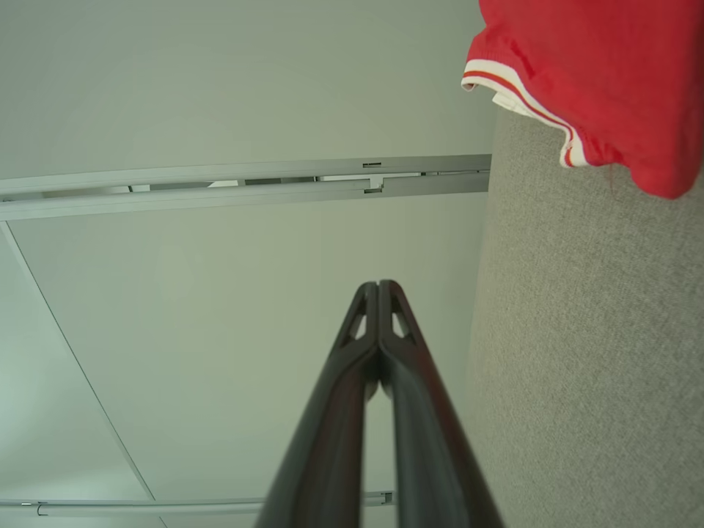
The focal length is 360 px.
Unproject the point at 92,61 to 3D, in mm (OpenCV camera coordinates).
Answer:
(-306, -240, 425)

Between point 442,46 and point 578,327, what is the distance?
0.363 metres

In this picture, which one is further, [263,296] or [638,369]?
[263,296]

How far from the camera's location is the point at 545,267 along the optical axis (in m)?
0.241

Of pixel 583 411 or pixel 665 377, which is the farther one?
pixel 583 411

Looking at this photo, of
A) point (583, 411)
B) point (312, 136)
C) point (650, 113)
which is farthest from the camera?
point (312, 136)

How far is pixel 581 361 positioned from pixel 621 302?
2.02 inches

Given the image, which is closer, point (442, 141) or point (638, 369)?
point (638, 369)

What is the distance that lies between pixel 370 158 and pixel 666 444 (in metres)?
0.405

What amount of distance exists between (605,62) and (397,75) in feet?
1.161

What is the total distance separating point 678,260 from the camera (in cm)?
14.2

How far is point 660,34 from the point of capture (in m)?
0.100

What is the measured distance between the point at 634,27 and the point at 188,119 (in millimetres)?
465

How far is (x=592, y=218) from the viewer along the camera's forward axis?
0.629ft

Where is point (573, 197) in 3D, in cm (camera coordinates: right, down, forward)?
(13.1, -3.9, 20.8)

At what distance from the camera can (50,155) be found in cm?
46.7

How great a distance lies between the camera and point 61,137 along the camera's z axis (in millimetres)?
459

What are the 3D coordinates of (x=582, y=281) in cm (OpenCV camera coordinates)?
(13.4, 1.0, 20.3)

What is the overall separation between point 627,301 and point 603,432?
78 mm

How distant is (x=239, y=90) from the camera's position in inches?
17.27

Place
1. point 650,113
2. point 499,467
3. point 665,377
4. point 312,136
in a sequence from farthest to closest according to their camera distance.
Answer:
point 312,136
point 499,467
point 665,377
point 650,113

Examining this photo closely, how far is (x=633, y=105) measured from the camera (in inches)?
4.48

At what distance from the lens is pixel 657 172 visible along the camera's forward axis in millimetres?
116
